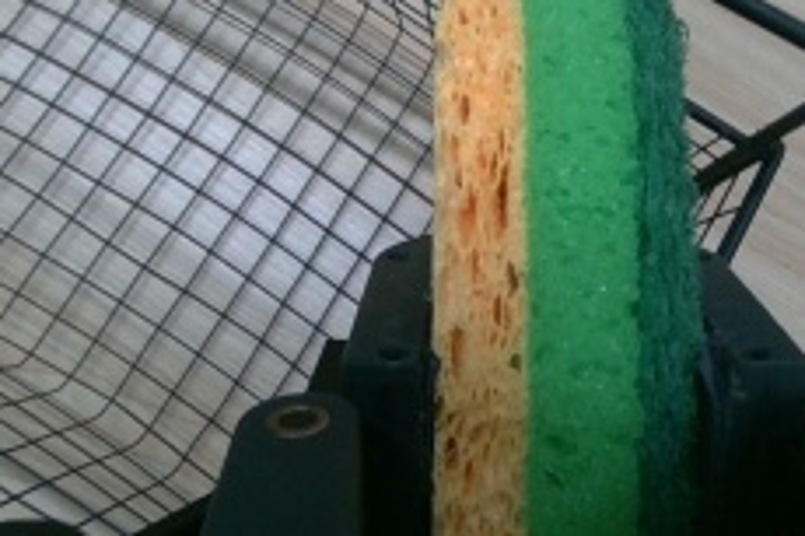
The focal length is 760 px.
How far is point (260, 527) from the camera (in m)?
0.057
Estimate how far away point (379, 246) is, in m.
0.228
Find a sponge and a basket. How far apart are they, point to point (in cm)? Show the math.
Sponge: at (565, 257), depth ≈ 7.5 cm
Basket: at (50, 275), depth ≈ 21.7 cm
Difference across the image ≈ 13.1 cm
Depth difference = 21.7 − 7.5 = 14.2 cm
Straight-line distance = √(difference across the image² + depth difference²) = √(13.1² + 14.2²) = 19.3 cm
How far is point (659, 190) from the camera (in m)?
0.076
